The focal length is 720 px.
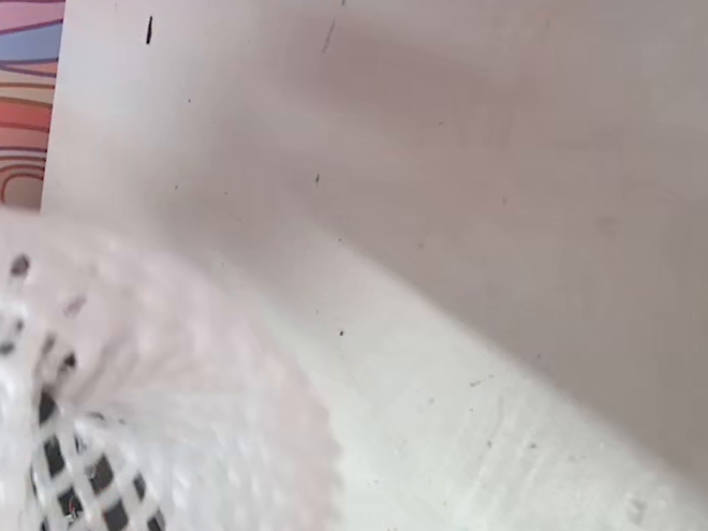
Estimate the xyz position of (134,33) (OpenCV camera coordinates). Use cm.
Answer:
(-13.2, -12.7, 42.9)

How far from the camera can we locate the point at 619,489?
16.7 cm

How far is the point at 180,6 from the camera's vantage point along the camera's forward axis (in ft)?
1.24

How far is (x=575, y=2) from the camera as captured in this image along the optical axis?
192 millimetres

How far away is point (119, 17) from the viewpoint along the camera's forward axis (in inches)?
17.86

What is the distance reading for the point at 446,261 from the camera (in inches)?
8.41

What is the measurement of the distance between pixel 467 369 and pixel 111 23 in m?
0.36

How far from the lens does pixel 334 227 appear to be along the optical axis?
25.6 cm

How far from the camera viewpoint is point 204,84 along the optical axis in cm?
34.7

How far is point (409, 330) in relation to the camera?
0.22 meters

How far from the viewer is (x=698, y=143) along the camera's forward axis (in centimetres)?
16.5

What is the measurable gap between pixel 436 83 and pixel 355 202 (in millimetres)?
43

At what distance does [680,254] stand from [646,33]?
0.04m

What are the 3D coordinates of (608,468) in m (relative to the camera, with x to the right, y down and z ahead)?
(0.053, 0.042, 0.170)

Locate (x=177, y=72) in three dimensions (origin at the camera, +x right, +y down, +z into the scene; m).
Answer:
(-0.093, -0.091, 0.374)
